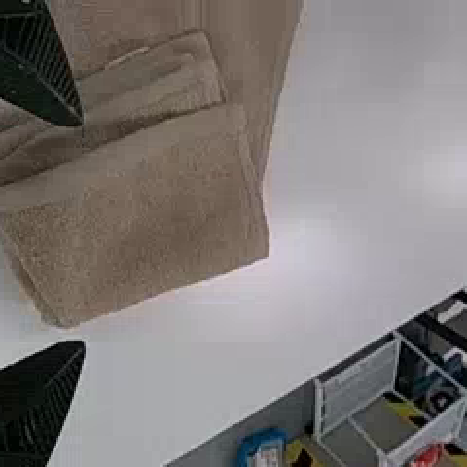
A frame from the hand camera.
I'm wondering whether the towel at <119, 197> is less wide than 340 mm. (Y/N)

Y

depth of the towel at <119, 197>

The camera is 26.3 cm from the towel at <119, 197>.

